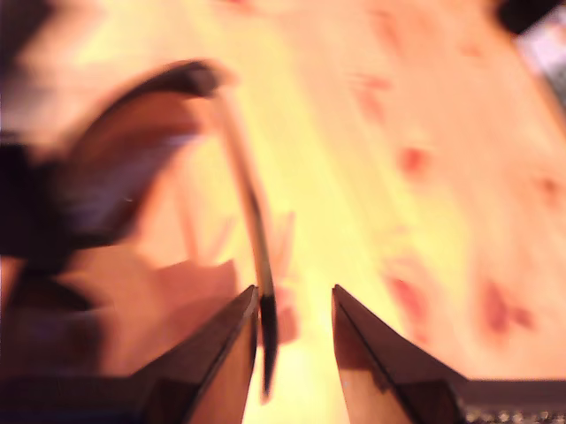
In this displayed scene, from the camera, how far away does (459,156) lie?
1.106ft

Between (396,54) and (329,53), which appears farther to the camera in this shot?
(396,54)

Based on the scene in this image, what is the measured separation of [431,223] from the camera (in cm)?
30.8

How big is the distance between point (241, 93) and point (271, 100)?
2.1 centimetres

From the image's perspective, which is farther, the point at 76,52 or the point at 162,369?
the point at 76,52

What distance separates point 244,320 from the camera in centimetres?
10.4

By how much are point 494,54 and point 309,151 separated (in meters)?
0.239

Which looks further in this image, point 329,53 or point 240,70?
point 329,53

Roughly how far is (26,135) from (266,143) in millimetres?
140

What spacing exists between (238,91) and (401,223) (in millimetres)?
152

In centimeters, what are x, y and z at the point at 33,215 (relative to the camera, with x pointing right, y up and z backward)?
(-8.2, 0.0, -13.0)

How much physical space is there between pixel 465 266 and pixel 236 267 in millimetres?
180

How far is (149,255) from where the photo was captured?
228 mm

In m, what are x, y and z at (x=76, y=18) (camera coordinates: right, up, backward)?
(-0.133, 0.123, -0.250)

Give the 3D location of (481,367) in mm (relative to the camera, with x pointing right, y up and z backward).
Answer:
(139, -111, -289)

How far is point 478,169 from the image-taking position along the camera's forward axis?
0.341 metres

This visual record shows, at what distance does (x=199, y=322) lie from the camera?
22.9 centimetres

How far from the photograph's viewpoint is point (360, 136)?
0.306 meters

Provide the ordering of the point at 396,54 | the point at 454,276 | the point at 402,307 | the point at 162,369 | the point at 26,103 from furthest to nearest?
the point at 396,54, the point at 454,276, the point at 402,307, the point at 26,103, the point at 162,369

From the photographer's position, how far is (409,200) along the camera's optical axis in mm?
306

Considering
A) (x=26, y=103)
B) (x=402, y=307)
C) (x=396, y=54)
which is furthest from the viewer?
(x=396, y=54)

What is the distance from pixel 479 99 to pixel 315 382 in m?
0.287

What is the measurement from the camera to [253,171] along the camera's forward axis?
26.6 centimetres
